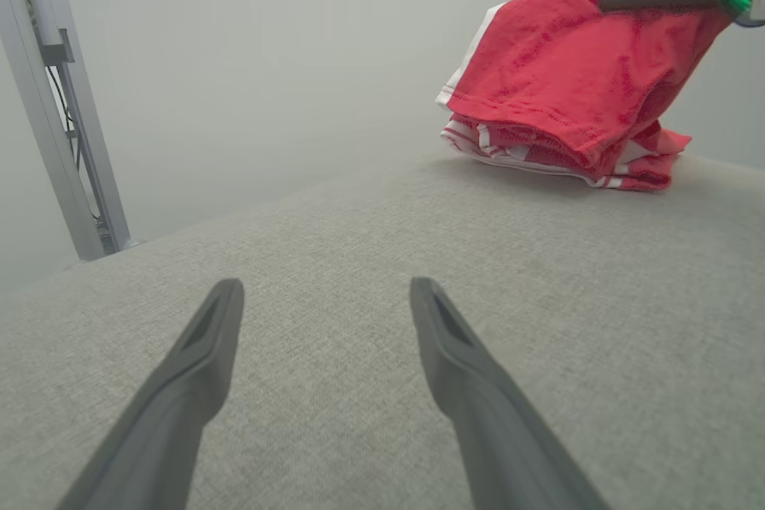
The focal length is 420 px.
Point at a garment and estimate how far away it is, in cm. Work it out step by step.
Position in the image: (573, 90)
Opposite edges: (471, 42), (681, 89)
Size in the image = sqrt((681 - 471)^2 + (89 - 42)^2) = 215 px
Physical size: about 15.0 cm
Distance from the camera = focal length * physical size / size in the image = 420 * 15.0 / 215 = 29.3 cm
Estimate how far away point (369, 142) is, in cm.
79.6
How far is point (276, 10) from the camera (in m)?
0.583
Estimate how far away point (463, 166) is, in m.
0.382
